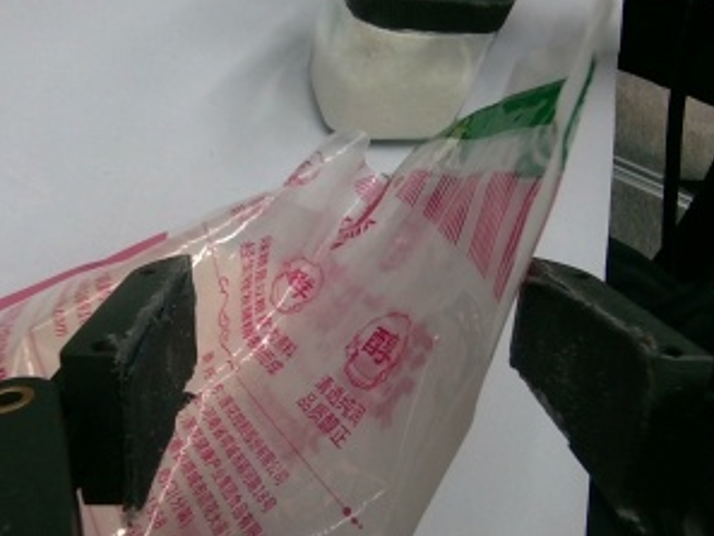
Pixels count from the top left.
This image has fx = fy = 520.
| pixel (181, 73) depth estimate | 11 inches. |
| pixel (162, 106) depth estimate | 10 inches. |
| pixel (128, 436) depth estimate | 3 inches. |
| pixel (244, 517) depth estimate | 7 inches. |
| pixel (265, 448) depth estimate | 7 inches. |
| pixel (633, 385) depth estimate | 3 inches. |
